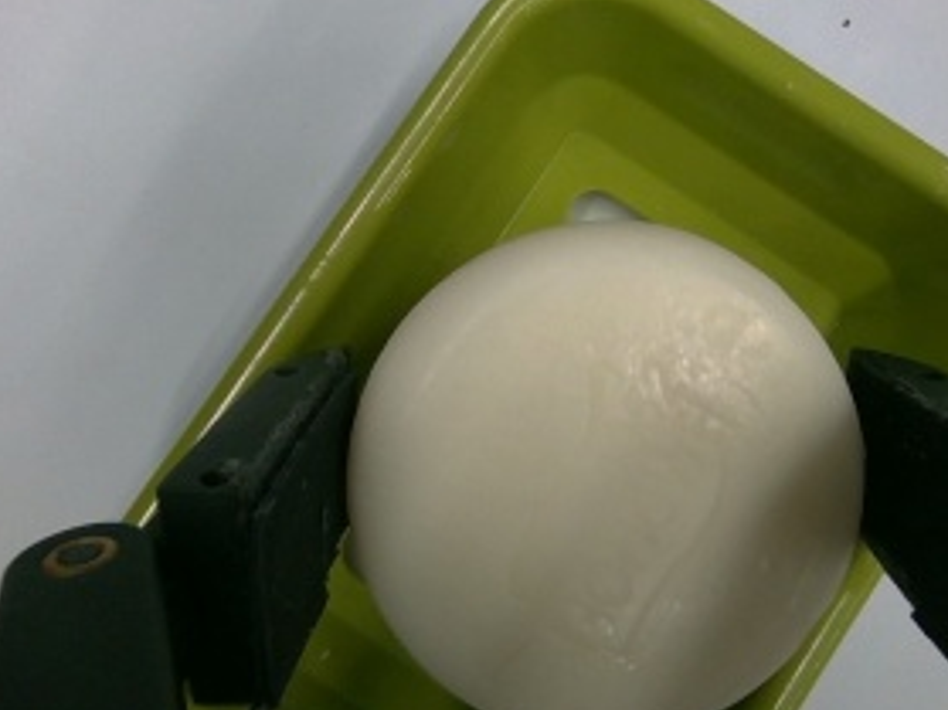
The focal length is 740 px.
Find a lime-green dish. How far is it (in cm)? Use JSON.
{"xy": [609, 93], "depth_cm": 12.9}
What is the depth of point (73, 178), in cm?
14.1
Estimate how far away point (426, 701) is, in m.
0.126
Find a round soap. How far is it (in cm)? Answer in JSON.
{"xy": [606, 460], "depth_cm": 7.6}
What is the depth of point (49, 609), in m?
0.057
